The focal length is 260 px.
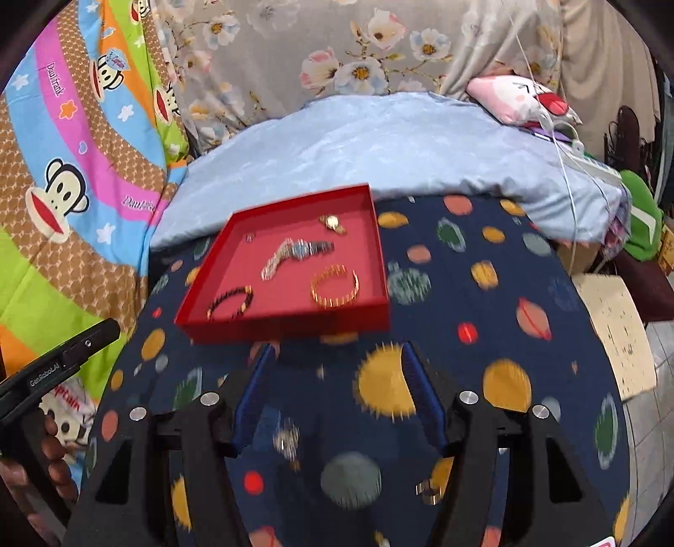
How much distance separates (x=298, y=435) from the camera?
7.90 inches

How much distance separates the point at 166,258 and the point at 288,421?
1.597ft

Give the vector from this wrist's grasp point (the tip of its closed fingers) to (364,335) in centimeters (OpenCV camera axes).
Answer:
(2.5, 1.6, 12.7)

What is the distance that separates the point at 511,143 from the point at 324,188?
526 mm

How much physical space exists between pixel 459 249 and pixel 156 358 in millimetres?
442

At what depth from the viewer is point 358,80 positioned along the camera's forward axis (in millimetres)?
849

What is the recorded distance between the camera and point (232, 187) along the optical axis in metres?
0.541

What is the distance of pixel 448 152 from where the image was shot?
1.551 ft

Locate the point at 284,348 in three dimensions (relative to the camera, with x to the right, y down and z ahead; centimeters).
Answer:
(-5.6, 6.9, 26.5)

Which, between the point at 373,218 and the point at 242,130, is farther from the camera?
the point at 242,130

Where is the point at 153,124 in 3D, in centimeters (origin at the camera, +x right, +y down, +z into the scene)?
(-65.4, -56.2, 61.7)

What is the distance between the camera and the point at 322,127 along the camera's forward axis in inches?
30.35

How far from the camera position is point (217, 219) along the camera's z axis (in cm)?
45.0

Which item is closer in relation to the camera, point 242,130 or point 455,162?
point 455,162

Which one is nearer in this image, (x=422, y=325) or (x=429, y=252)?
(x=422, y=325)

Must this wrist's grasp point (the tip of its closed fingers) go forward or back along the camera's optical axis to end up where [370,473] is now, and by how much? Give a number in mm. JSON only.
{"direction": "forward", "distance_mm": 37}

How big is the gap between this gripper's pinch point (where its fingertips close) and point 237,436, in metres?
0.073

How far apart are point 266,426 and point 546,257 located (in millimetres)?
395

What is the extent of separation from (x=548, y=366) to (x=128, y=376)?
52.6 centimetres

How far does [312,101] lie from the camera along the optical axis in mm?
936

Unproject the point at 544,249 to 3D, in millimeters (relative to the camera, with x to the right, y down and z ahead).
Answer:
(292, -47, 282)

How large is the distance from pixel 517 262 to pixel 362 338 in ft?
0.732

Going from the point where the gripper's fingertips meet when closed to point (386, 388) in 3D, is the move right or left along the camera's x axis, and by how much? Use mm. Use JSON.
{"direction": "right", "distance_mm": 42}

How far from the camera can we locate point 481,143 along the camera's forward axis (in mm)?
504

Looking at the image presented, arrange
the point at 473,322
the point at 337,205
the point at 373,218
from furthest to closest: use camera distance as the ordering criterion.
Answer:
1. the point at 337,205
2. the point at 373,218
3. the point at 473,322

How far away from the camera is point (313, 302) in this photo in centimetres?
30.3

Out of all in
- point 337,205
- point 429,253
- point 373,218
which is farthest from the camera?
point 337,205
